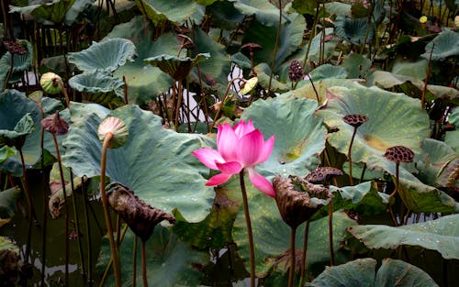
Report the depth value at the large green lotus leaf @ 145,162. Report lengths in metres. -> It's 2.835 m away.
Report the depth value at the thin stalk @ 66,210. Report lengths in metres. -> It's 3.316 m away.
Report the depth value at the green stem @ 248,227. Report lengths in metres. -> It's 2.423 m away.
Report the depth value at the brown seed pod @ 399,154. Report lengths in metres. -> It's 2.759 m away.
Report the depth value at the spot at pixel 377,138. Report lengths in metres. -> It's 3.477 m away.
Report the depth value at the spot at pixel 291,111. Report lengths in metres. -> It's 3.237 m away.
